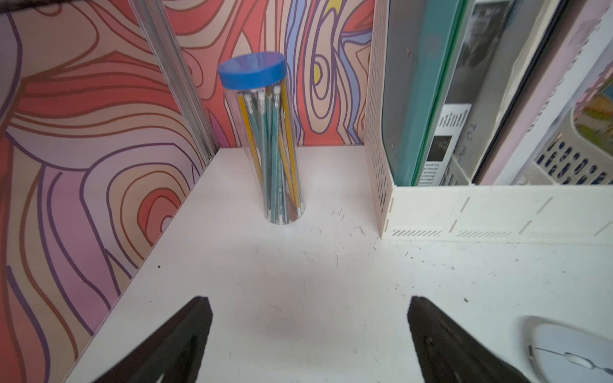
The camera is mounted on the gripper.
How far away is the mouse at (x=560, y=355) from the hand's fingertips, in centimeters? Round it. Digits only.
25
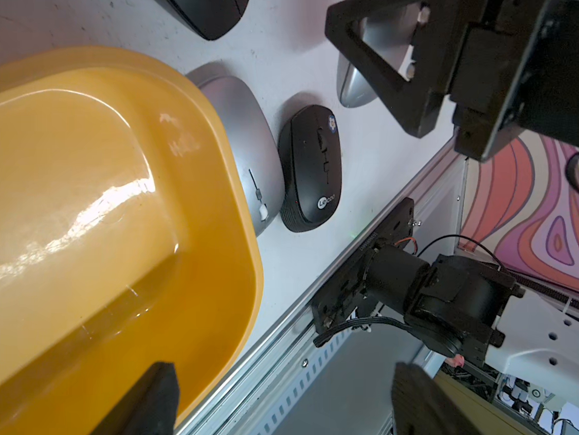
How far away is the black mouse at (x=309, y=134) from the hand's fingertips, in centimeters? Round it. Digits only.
18
